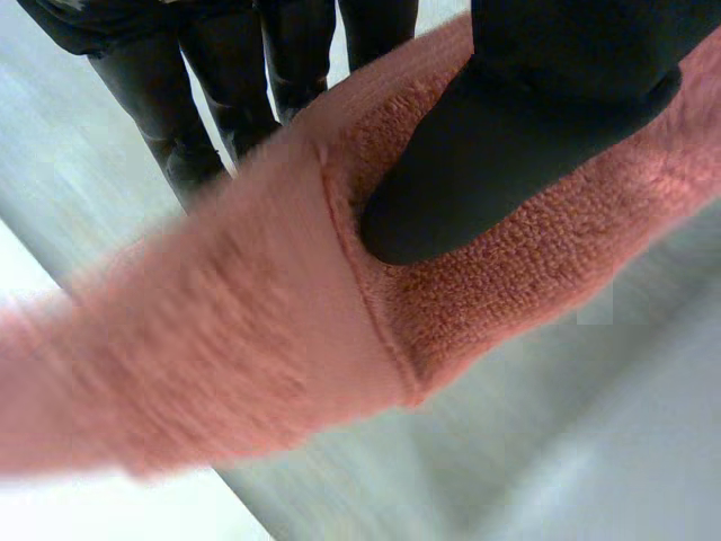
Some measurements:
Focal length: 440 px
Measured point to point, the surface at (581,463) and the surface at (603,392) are 11.5 centimeters apart.
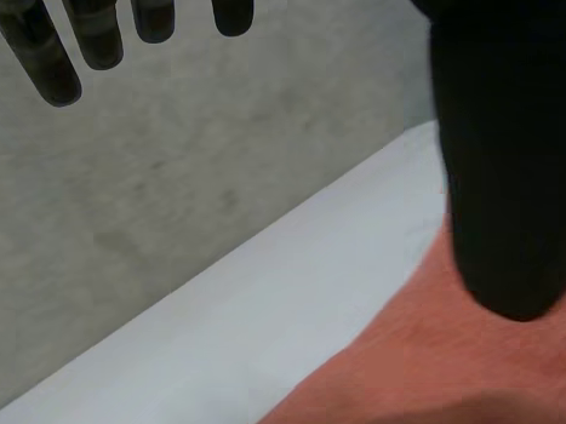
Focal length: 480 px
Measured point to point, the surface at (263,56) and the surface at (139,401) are 57.6 centimeters apart.
